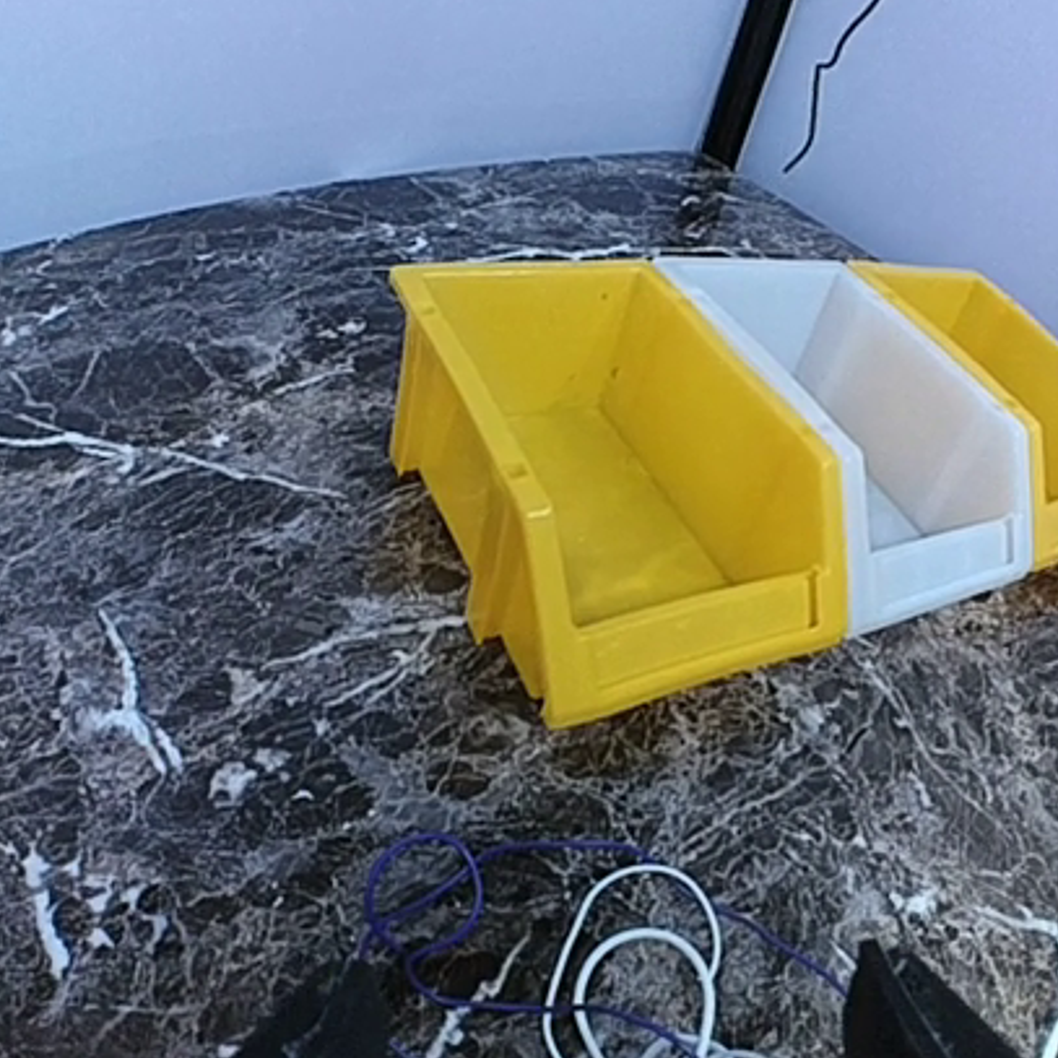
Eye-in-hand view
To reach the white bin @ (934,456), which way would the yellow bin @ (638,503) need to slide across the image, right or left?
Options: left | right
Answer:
right
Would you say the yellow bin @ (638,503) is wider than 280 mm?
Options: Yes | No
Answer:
No
